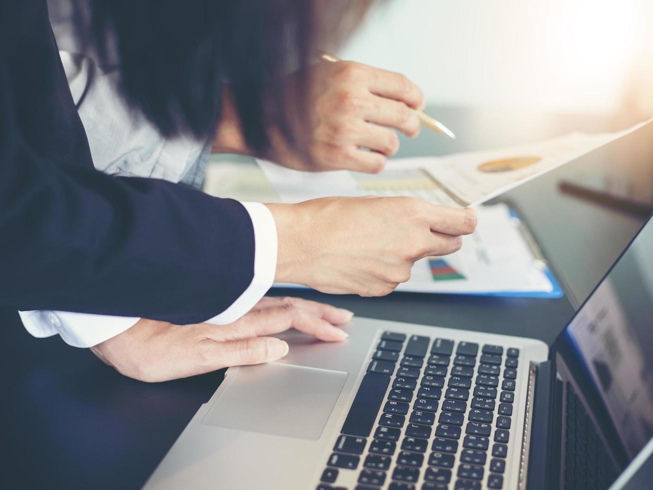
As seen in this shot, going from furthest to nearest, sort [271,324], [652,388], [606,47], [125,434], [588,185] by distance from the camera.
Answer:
[606,47] → [588,185] → [271,324] → [125,434] → [652,388]

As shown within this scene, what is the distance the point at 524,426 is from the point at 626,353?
10cm

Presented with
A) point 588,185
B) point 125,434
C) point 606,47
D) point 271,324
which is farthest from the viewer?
point 606,47

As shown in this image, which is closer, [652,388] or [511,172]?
[652,388]

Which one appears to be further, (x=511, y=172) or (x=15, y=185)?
(x=511, y=172)

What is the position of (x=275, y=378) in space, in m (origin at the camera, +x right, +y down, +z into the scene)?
(-0.05, 0.12, 0.56)

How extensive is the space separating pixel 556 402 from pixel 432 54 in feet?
6.30

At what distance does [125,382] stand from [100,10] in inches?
12.6

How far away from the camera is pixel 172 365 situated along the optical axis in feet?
1.82

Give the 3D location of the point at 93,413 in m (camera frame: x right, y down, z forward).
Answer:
(-0.20, 0.14, 0.52)

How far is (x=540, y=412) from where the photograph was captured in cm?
52

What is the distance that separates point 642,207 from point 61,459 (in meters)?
0.95

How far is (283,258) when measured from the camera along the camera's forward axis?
1.74 feet

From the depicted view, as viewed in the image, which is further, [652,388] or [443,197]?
[443,197]

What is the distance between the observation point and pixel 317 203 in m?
0.56

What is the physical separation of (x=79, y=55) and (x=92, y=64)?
0.02 meters

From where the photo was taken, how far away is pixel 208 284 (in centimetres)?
49

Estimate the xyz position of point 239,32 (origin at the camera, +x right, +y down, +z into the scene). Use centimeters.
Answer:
(-7, -17, 48)

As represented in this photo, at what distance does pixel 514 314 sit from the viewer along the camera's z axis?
698 mm

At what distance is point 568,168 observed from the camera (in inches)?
47.5

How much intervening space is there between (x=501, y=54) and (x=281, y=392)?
2119mm

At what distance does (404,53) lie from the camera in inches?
86.8

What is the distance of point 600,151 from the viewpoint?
1.33 m
